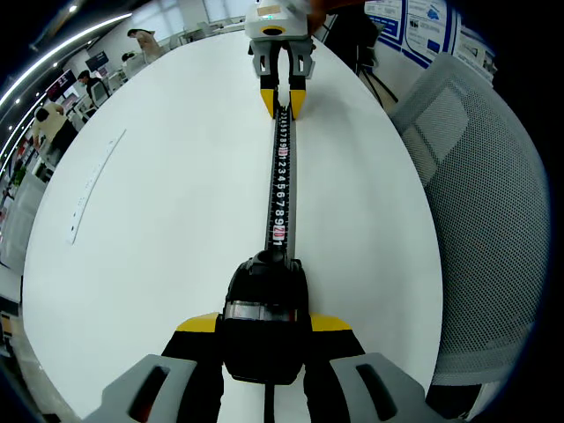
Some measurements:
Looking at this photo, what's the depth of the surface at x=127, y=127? The depth is 34.4 cm.
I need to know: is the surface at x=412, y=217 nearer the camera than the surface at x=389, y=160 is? yes
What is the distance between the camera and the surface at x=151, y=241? Looks like 19.7 cm.
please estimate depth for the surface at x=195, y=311 Looks like 16.1 cm.
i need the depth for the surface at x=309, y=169 It's roughly 21.3 cm from the lens.
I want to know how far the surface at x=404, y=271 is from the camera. The depth is 15.5 cm.
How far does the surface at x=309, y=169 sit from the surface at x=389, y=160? Just about 11.8 cm.
